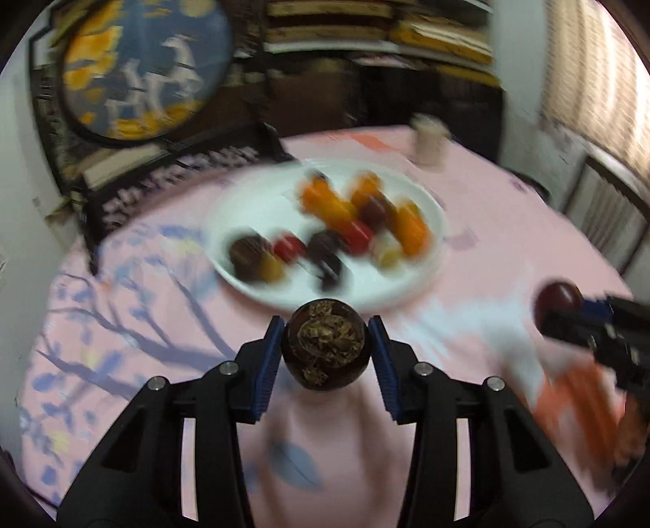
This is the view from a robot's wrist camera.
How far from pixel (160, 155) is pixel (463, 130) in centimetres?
192.0 centimeters
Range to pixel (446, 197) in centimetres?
33.3 centimeters
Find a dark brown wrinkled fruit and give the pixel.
(326, 344)
